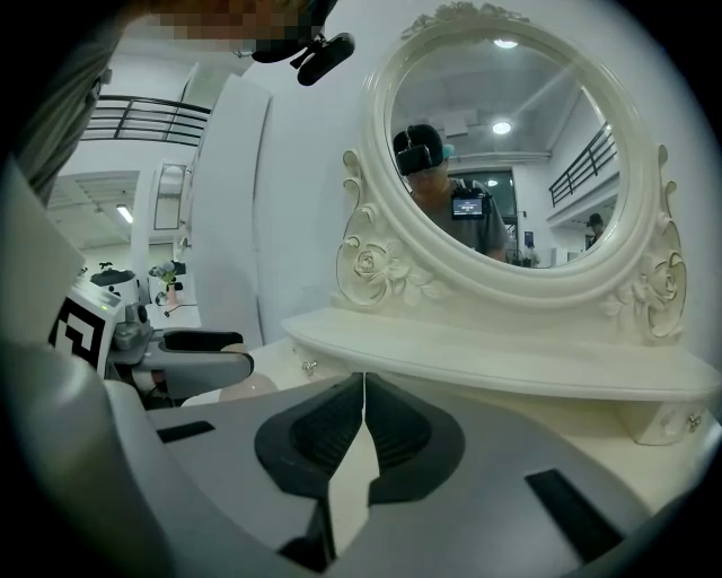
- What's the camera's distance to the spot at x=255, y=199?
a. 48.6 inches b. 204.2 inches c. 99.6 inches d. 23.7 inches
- d. 23.7 inches
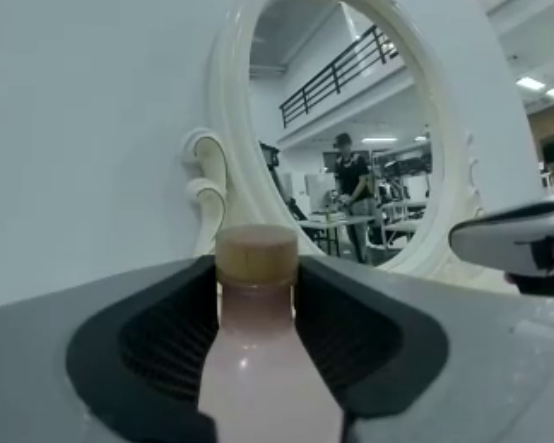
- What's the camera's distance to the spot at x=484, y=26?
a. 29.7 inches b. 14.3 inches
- a. 29.7 inches
